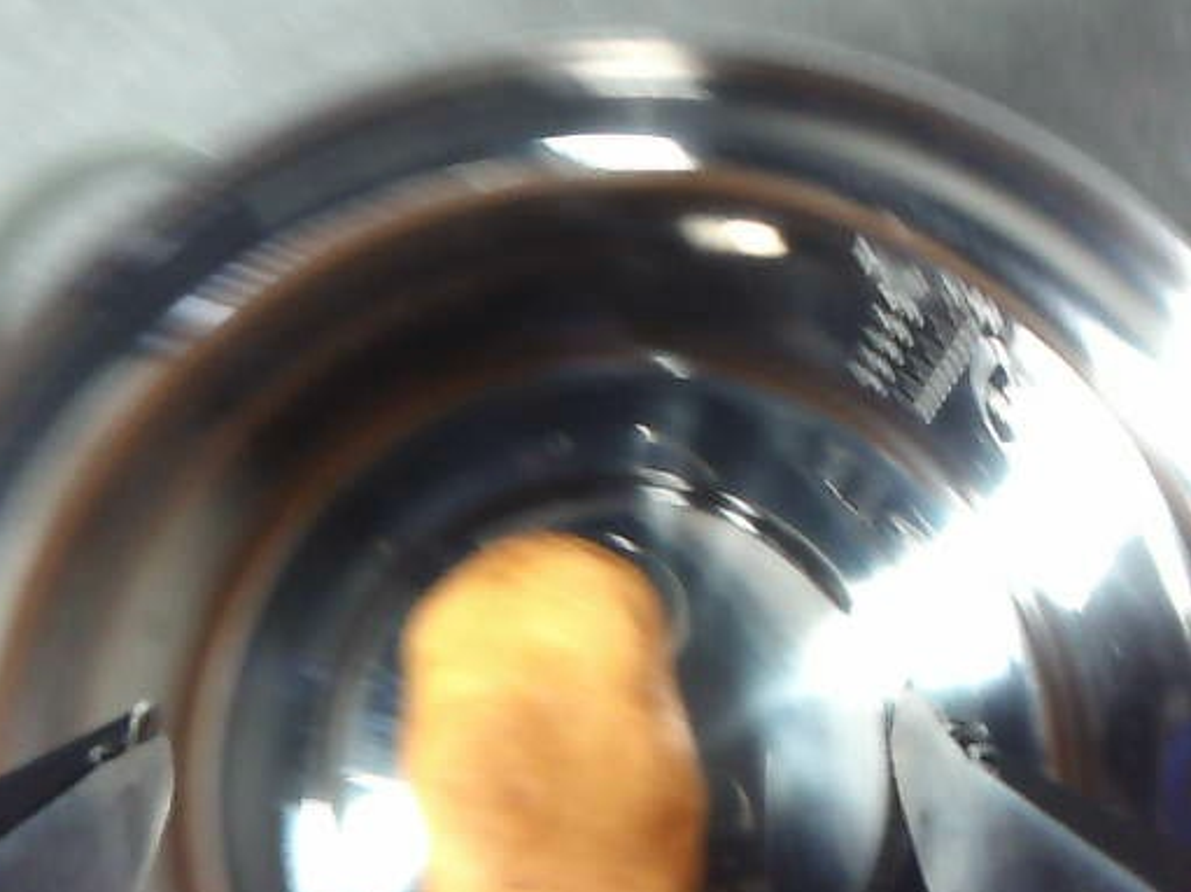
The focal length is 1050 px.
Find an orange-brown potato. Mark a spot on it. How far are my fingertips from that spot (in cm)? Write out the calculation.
Where the fingertips would meet: pixel (539, 734), depth: about 13.4 cm
Orange-brown potato: pixel (551, 762), depth: about 18.4 cm
Ahead = object depth - fingertip depth = 18.4 - 13.4 = 5.0 cm
Right of the fingertips: about 0.2 cm
Down from the fingertips: about 1.5 cm
Distance = sqrt(ahead^2 + right^2 + down^2) = sqrt(5.0^2 + 0.2^2 + 1.5^2) = 5.2 cm
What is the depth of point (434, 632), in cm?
20.2
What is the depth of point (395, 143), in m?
0.169
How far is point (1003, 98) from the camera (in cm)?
32.2
